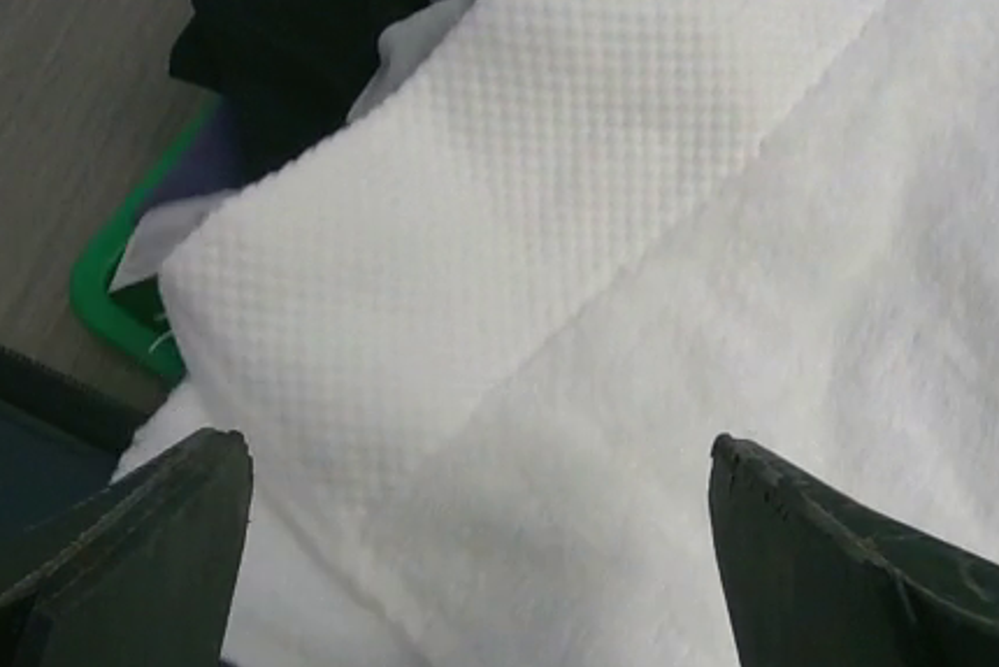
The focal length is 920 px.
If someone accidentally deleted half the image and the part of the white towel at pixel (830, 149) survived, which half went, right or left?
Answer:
Left
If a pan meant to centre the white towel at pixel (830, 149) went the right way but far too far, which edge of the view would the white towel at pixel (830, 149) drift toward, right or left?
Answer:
Left
